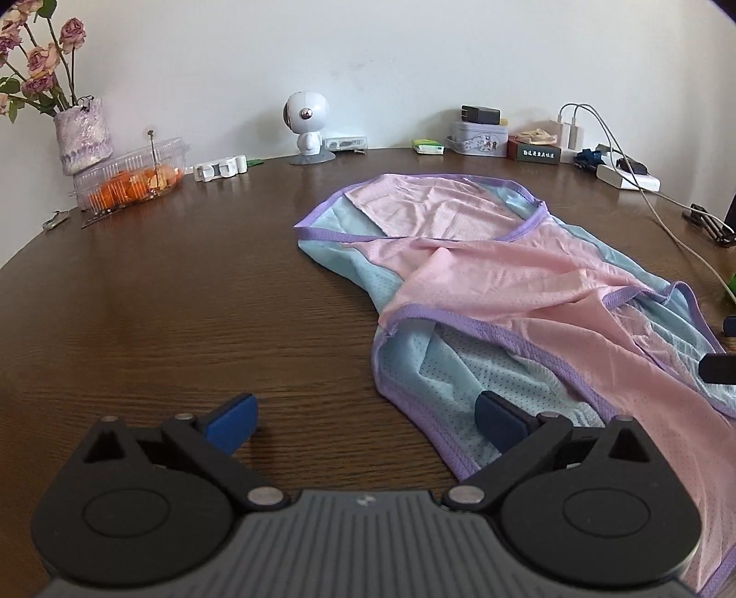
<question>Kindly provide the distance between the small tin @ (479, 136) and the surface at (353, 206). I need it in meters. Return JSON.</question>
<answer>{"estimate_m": 0.367}</answer>
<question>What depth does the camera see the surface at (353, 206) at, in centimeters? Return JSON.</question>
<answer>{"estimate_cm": 36.8}</answer>
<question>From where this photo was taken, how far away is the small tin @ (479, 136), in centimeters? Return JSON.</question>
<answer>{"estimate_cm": 56.6}</answer>
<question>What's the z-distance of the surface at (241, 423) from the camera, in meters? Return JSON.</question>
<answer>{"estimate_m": 0.123}</answer>
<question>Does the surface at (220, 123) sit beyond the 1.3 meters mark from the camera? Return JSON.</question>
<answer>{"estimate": false}</answer>
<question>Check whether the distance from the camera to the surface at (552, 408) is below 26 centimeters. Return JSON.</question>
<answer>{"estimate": true}</answer>
